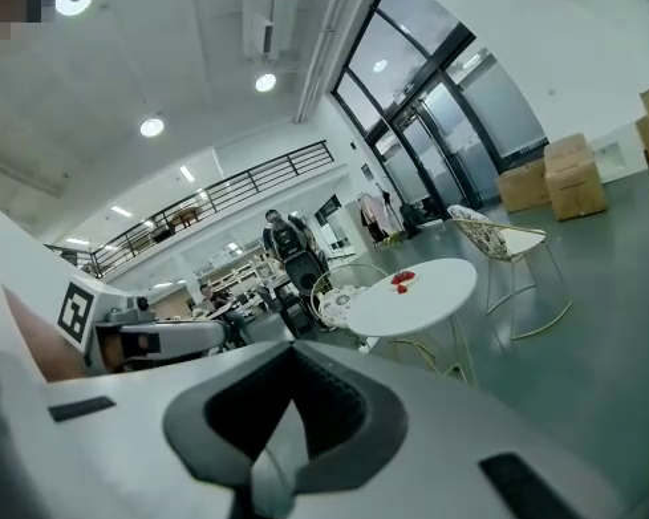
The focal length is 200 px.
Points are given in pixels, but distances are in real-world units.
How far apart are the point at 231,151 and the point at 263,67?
2.230 meters

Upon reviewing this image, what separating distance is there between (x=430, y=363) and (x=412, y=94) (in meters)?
4.311

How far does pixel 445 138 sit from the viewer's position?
313.7 centimetres

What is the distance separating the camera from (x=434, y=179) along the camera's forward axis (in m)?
3.839

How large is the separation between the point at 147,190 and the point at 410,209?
6.545 meters

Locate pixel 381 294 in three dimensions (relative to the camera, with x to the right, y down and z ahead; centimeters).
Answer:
(23.6, 14.2, 81.9)

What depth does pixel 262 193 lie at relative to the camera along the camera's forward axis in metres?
4.632

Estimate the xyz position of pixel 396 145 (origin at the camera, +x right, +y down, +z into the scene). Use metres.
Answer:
(1.691, -2.566, 4.117)

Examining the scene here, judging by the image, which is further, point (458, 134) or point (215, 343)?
point (458, 134)

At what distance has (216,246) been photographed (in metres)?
4.460

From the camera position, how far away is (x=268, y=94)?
13.083ft

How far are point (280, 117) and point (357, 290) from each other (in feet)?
17.852

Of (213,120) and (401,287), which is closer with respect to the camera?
(401,287)

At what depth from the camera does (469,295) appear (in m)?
0.495

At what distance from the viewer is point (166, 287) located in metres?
4.125

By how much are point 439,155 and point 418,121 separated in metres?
0.795

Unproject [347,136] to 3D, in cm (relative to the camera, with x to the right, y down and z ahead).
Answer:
(64.2, -313.3, 461.9)

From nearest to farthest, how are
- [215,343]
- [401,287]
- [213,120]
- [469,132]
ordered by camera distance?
[215,343] < [401,287] < [469,132] < [213,120]

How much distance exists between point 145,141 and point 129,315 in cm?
546.3

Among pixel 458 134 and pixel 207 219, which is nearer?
pixel 458 134

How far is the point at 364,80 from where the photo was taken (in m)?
3.574

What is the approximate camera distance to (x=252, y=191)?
4.696 meters

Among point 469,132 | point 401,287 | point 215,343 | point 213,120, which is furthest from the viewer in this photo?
point 213,120
